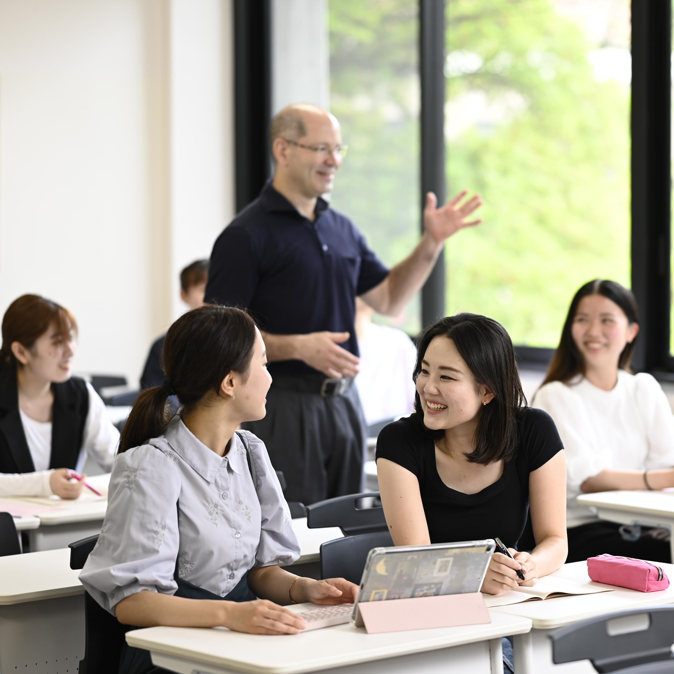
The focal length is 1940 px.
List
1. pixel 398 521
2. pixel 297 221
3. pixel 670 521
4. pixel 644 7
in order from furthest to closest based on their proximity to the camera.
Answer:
pixel 644 7 > pixel 297 221 > pixel 670 521 > pixel 398 521

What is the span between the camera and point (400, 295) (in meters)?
7.21

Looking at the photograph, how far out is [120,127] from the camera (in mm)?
11570

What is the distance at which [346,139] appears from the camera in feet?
37.7

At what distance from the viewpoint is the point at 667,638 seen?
3309 millimetres

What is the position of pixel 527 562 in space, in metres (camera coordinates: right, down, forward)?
(0.39, 0.47, 4.00)

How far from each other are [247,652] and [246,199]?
9.09 metres

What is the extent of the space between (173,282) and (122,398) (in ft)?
7.52

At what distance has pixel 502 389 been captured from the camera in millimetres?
4508

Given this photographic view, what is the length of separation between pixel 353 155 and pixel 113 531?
8.02 m

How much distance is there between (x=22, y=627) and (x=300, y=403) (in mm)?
2514

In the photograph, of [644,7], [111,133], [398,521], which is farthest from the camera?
[111,133]

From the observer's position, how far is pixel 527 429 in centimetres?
459

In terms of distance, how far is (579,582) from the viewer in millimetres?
4066

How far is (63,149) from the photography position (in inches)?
439

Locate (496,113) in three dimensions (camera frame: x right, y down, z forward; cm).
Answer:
(86, -120, 1043)

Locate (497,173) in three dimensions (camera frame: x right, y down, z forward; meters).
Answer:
(0.86, -0.88, 10.43)

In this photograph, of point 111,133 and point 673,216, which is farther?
point 111,133

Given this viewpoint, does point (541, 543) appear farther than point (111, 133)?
No

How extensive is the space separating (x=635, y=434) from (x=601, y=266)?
2760mm

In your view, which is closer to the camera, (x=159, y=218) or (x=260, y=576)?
(x=260, y=576)

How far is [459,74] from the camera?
10.4 m

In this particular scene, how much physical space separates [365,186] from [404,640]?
830 centimetres
